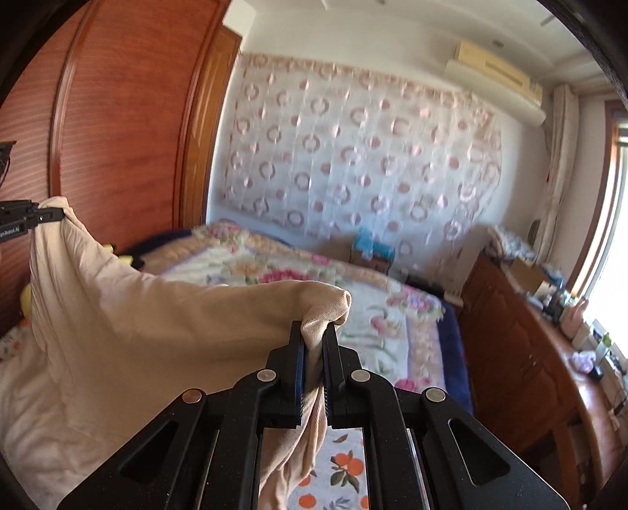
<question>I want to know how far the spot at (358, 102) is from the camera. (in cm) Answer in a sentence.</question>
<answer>In camera coordinates, the spot at (358, 102) has a depth of 142.1 centimetres.</answer>
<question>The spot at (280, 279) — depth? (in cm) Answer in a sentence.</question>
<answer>The spot at (280, 279) is at a depth of 104.2 centimetres.</answer>
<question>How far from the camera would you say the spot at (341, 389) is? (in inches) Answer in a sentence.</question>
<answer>Seen from the camera, the spot at (341, 389) lies at a depth of 2.8 inches.</answer>
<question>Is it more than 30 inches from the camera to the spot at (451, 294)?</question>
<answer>yes</answer>
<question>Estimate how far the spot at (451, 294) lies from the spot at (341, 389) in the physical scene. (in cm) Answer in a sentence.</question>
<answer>The 3D distance between the spot at (341, 389) and the spot at (451, 294) comes to 197.7 centimetres.</answer>
